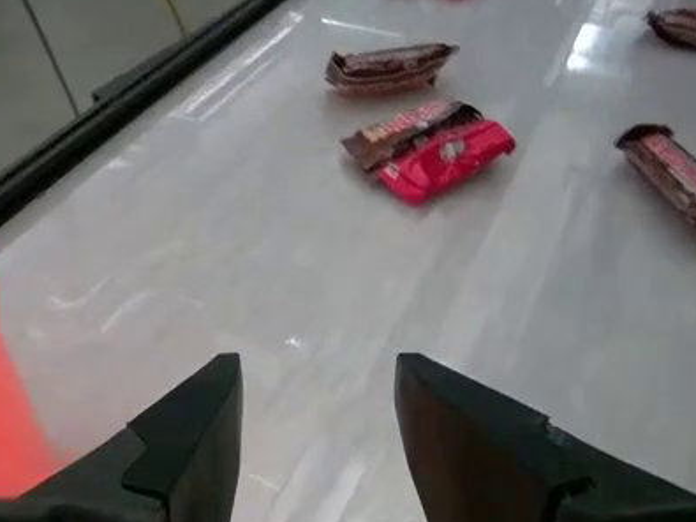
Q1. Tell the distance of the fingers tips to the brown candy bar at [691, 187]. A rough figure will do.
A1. The fingertips are 308 millimetres from the brown candy bar at [691, 187].

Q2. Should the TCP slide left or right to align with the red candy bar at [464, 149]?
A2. Pretty sure it's right.

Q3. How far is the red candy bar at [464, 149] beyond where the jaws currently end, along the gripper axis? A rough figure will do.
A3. The red candy bar at [464, 149]: 257 millimetres.

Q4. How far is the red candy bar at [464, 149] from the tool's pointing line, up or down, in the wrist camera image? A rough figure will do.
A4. Approximately 18 millimetres up.

